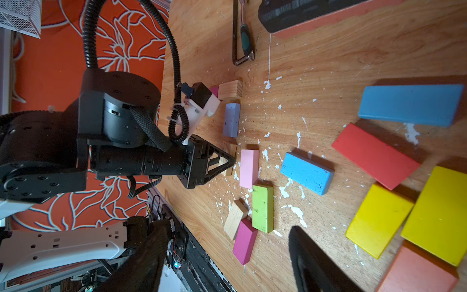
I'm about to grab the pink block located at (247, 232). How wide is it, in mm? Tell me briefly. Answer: About 31 millimeters across.
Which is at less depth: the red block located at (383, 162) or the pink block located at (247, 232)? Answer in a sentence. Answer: Pretty sure it's the red block.
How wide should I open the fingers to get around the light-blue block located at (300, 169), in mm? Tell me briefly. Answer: 30 millimeters wide.
